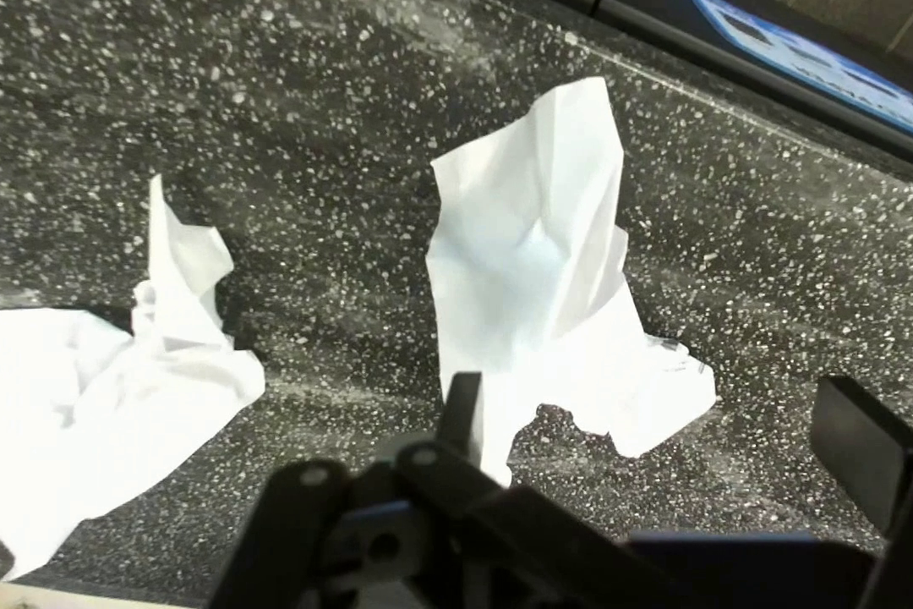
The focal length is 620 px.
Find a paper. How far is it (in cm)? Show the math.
Pixel: (111, 400)
Edge pixels: (31, 308), (167, 474)
Apparent size = sqrt((167 - 31)**2 + (474 - 308)**2) = 215 px
True size ~ 9.5 cm
Depth = focal length * true size / apparent size = 620 * 9.5 / 215 = 27.4 cm
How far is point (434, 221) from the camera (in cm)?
25.6
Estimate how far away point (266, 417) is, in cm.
32.7
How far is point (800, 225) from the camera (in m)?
0.26
